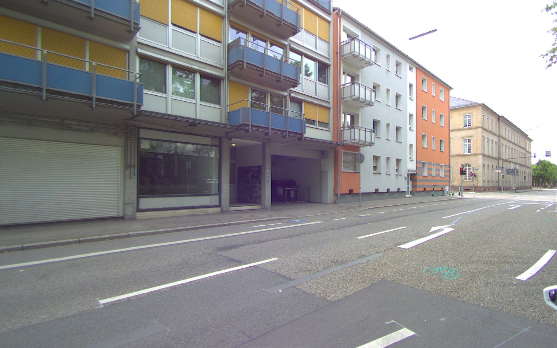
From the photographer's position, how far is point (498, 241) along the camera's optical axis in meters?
6.92

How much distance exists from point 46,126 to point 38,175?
4.93ft

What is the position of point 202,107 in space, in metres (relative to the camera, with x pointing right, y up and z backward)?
(-3.45, 2.93, -12.64)

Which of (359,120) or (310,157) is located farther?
(359,120)

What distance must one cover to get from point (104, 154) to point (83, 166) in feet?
2.45

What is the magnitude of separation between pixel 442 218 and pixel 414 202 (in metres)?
9.03

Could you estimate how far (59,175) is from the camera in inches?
361

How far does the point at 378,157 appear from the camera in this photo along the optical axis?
2284cm

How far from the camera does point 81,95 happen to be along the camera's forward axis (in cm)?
838

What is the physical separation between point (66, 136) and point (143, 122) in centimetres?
244

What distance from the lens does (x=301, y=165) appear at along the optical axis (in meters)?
20.3

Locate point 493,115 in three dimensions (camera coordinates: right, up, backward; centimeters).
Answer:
(4004, 1102, -5378)

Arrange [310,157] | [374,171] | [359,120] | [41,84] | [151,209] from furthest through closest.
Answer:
[374,171] > [359,120] > [310,157] > [151,209] > [41,84]

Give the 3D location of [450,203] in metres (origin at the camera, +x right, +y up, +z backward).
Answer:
(10.96, -1.72, -18.45)

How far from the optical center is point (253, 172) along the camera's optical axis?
15.3 meters

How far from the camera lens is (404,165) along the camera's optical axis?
85.3 feet

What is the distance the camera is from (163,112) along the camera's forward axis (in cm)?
1038

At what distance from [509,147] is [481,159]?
23.5 metres

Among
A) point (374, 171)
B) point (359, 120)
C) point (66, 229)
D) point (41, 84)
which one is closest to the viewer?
point (41, 84)

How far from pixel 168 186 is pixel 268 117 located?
8.09 metres

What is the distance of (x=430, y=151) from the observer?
30329mm

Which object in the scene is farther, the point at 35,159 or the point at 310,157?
the point at 310,157

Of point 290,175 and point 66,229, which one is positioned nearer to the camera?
point 66,229
